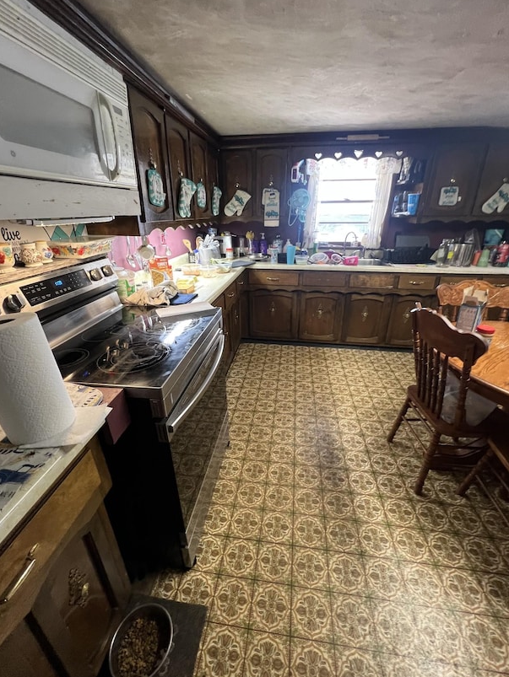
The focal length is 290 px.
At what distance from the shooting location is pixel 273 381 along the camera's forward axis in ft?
8.43

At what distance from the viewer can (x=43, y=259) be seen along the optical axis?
1.20m

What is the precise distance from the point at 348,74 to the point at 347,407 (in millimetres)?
2109

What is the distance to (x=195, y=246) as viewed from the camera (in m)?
3.10

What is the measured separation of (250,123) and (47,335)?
2.42 m

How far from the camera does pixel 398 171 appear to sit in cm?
296

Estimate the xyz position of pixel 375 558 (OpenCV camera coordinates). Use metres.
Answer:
(0.53, 0.97, 1.29)

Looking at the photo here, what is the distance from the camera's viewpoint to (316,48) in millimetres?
1286

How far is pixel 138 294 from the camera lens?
5.35ft

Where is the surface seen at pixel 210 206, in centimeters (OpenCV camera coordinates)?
(-41, -124, 268)

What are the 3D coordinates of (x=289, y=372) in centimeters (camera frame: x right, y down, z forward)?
(33, 31, 272)

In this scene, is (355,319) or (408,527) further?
(355,319)

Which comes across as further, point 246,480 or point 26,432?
point 246,480

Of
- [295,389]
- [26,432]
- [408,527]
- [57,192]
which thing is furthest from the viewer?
[295,389]

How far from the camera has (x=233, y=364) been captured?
2839 mm

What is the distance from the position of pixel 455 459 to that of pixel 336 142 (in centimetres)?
285

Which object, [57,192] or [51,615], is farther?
[57,192]

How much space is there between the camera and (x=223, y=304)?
2336 mm

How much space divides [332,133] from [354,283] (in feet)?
4.77

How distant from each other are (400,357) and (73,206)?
9.91 feet

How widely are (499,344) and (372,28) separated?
1589 mm

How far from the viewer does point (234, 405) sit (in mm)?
2264

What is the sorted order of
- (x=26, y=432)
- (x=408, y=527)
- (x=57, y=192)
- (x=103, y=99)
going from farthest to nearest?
(x=408, y=527) > (x=103, y=99) > (x=57, y=192) > (x=26, y=432)
